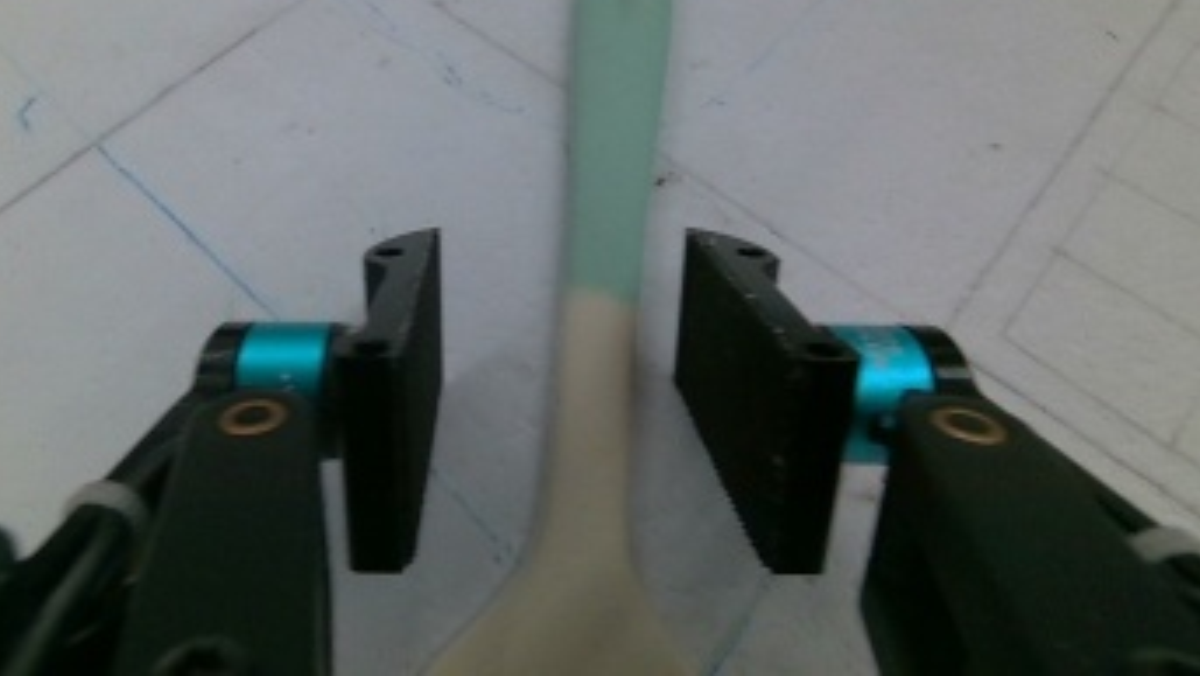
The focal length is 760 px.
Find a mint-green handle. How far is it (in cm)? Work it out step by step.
Pixel: (620, 26)
Edges: (571, 80), (662, 85)
Size in the image = √((662 - 571)² + (85 - 80)²) = 91 px
Actual size ≈ 1.6 cm
Depth = focal length · actual size / size in the image = 760 · 1.6 / 91 = 13.4 cm
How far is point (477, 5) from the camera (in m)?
0.147
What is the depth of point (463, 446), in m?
0.104
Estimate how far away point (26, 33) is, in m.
0.146
